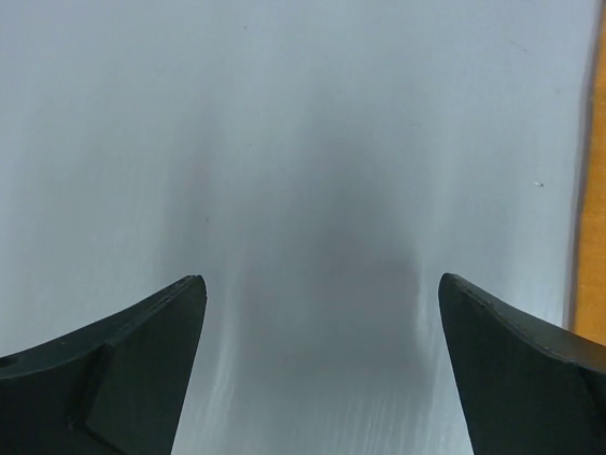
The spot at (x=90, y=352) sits 8.3 centimeters from the camera.
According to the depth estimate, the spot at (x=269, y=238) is 17.2 centimeters from the camera.
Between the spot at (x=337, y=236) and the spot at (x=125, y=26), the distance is 13.3 centimeters.
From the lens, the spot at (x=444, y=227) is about 16.5 centimeters away.
